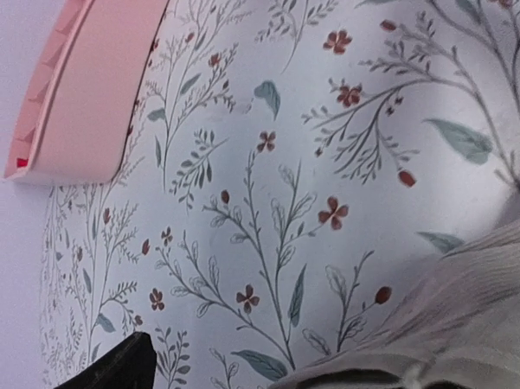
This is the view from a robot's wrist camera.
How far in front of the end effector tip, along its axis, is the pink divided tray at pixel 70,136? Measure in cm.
About 12.6 cm
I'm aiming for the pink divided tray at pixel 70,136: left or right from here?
Left
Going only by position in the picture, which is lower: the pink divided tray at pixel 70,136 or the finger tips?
The finger tips
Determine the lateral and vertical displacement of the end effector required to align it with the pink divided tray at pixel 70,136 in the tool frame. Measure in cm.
15.6 cm to the left; 5.4 cm up
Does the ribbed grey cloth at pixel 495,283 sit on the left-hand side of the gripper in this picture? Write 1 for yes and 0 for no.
0
